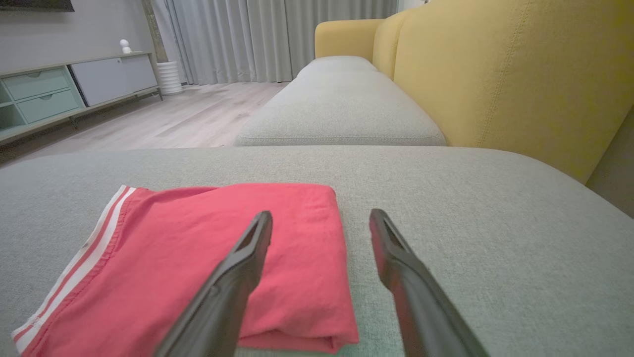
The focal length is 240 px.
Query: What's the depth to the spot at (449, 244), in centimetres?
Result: Maybe 21.8 centimetres.
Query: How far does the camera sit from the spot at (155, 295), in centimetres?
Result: The depth is 15.6 centimetres.
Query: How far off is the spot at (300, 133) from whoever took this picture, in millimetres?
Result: Roughly 601 millimetres.
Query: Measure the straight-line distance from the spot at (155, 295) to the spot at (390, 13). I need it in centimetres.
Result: Somewhere around 384.7 centimetres.
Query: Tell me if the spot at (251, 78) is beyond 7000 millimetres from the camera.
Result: no
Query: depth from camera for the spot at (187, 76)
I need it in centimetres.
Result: The camera is 355.8 centimetres from the spot at (187, 76).
